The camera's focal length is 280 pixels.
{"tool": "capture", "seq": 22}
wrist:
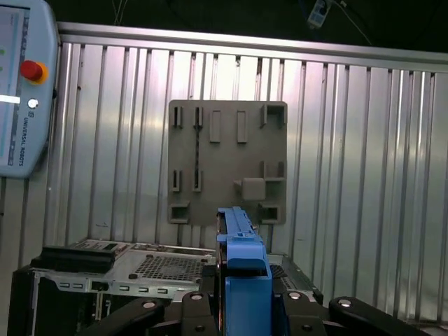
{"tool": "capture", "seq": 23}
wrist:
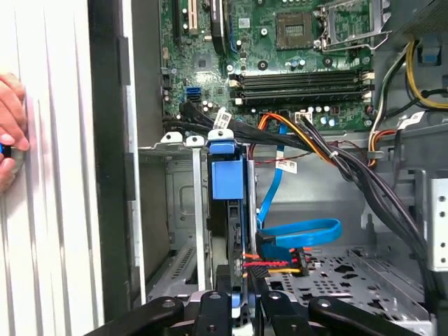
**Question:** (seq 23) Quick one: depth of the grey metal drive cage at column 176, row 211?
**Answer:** around 34.9 centimetres

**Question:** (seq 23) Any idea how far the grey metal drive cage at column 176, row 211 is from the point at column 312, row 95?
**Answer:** around 21.0 centimetres

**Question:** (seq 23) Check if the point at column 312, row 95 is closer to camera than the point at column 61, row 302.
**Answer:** yes

